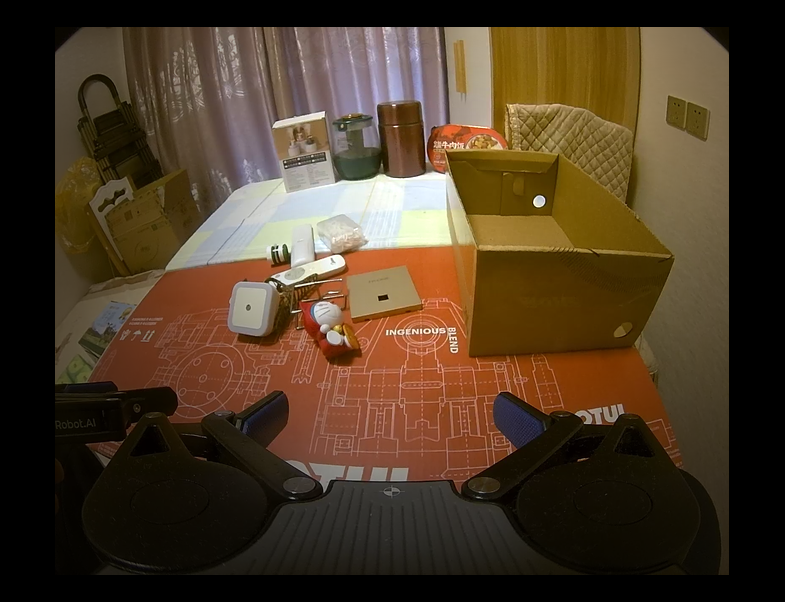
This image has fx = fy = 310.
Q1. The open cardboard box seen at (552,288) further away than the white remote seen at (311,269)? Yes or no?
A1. no

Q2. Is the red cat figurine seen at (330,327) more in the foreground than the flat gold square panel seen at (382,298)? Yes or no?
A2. yes

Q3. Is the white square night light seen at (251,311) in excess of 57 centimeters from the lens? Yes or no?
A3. no

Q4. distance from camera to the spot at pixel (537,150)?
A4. about 68.6 centimeters

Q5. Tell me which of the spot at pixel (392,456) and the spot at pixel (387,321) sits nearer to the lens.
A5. the spot at pixel (392,456)

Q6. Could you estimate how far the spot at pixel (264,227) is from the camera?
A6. about 60.4 centimeters

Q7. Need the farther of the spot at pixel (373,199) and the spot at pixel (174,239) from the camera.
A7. the spot at pixel (174,239)

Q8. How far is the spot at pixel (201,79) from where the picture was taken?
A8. about 111.3 centimeters

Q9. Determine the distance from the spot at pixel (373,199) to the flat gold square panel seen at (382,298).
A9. about 34.4 centimeters

